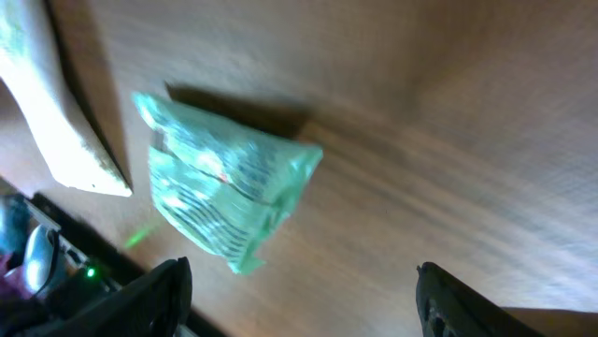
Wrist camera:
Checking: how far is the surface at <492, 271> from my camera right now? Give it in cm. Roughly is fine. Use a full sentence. The camera depth at the surface at <492, 271> is 14 centimetres.
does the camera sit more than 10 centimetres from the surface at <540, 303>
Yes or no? Yes
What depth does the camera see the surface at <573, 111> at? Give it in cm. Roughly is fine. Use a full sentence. The surface at <573, 111> is at a depth of 10 centimetres.
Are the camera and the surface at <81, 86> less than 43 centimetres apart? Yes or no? Yes
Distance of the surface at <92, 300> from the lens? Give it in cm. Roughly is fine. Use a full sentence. From the lens, the surface at <92, 300> is about 41 centimetres away.
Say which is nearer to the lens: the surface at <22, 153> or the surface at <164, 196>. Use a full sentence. Between the surface at <164, 196> and the surface at <22, 153>, the nearer to the camera turns out to be the surface at <164, 196>.
